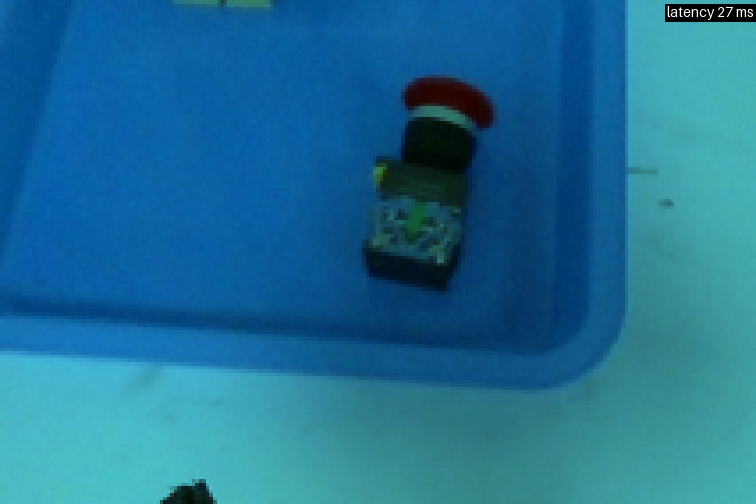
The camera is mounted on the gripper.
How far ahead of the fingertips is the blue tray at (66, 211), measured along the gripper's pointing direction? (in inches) about 9.7 in
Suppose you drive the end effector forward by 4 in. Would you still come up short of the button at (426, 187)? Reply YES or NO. YES
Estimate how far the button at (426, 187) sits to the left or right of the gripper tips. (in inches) 1.1 in left
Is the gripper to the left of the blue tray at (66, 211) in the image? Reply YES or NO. NO
